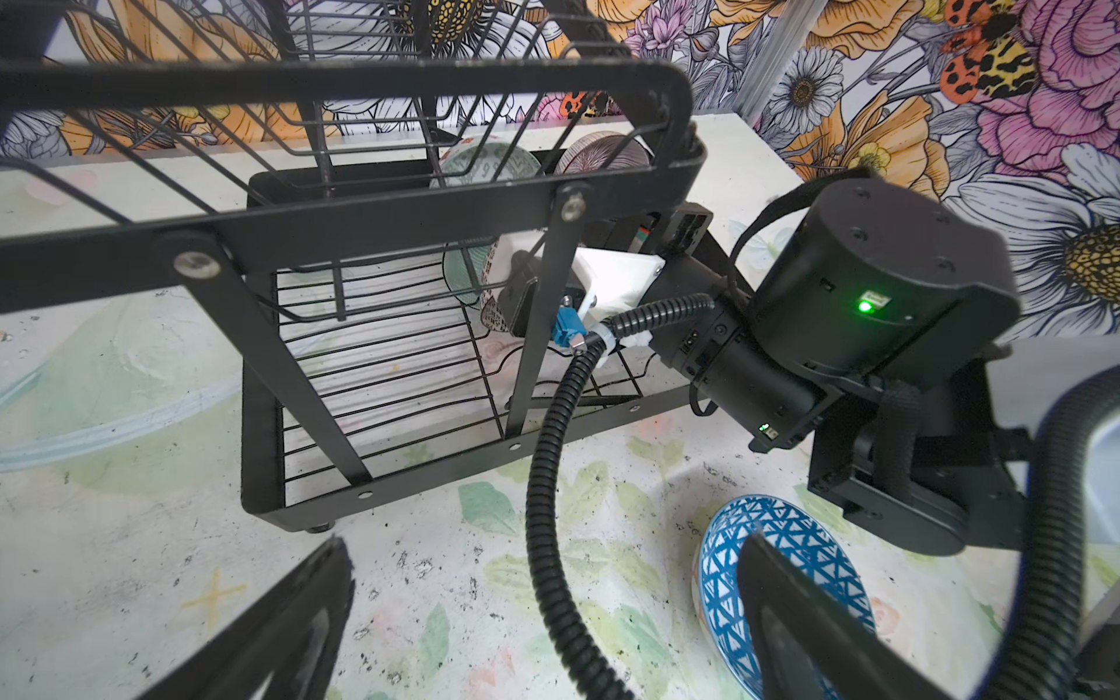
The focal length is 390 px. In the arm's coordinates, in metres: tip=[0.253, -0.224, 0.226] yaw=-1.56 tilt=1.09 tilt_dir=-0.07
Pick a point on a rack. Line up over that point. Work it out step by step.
Rack: pixel (423, 472)
Going straight down, the gripper lands at: (530, 575)
Offset right in the image: about -0.051 m
Offset up in the image: about 0.071 m
Image right, in the arm's axes = (cos(yaw), sin(yaw)) = (cos(-1.56), sin(-1.56)) = (0.011, -1.000)
Image up, in the arm's axes = (-sin(yaw), cos(yaw)) = (1.000, 0.011)
Move = offset right * image right + offset up * image up = -0.051 * (0.011, -1.000) + 0.071 * (1.000, 0.011) = (0.070, 0.052) m
Target = tip + move = (0.253, -0.224) + (0.070, 0.052) = (0.323, -0.172) m
Distance to move = sqrt(0.070^2 + 0.052^2) = 0.087 m
Lined up to begin with (within 0.02 m)? 0.087 >= 0.02, so no
